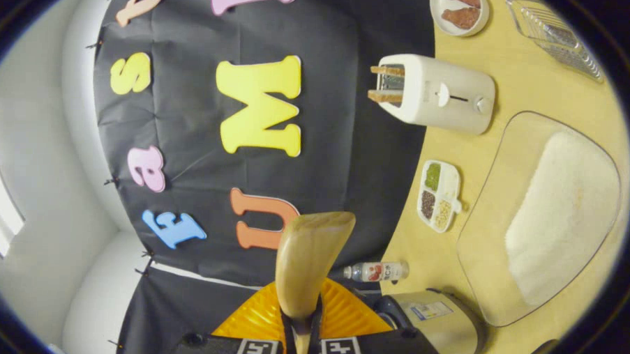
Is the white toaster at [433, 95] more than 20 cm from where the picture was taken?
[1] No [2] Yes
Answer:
2
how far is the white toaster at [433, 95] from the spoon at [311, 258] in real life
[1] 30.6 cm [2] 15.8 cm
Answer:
1
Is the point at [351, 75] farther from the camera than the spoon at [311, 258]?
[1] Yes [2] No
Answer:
1
